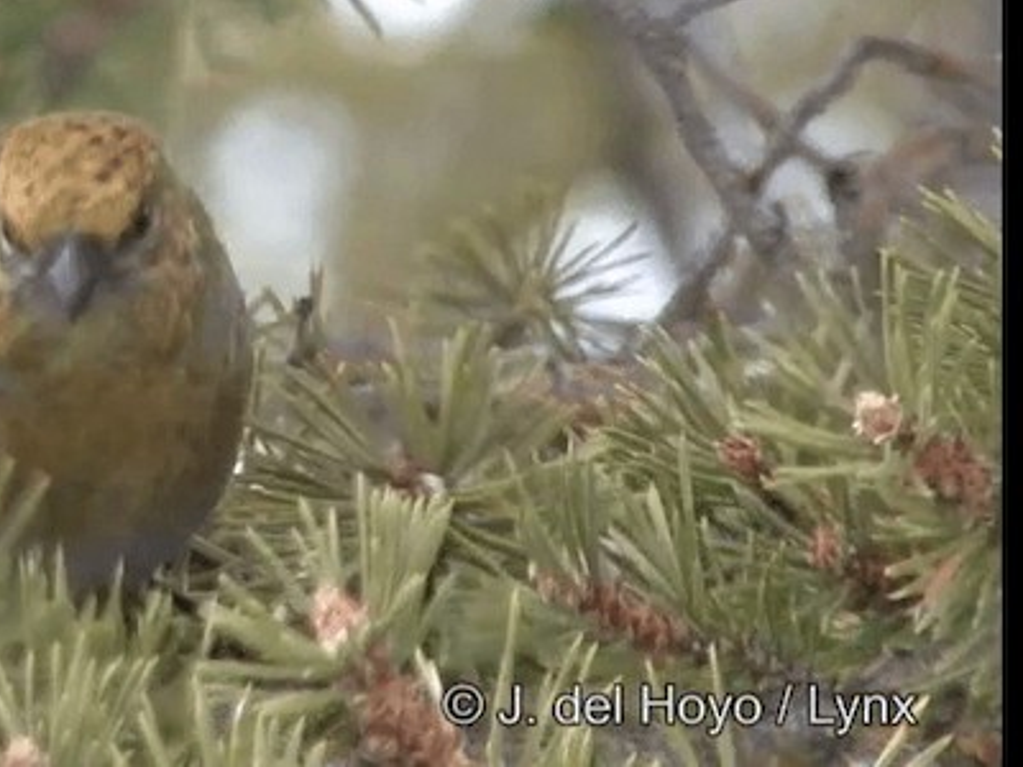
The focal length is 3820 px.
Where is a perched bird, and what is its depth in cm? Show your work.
Pixel: (70, 348)
Edges: (60, 113), (80, 589)
Size in pixels = sqrt((80 - 60)**2 + (589 - 113)**2) = 476 px
Real size ~ 8.5 cm
Distance = focal length * real size / size in pixels = 3820 * 8.5 / 476 = 68.2 cm
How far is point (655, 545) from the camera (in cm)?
57.9
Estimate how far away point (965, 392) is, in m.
0.54
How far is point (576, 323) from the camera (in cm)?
77.5
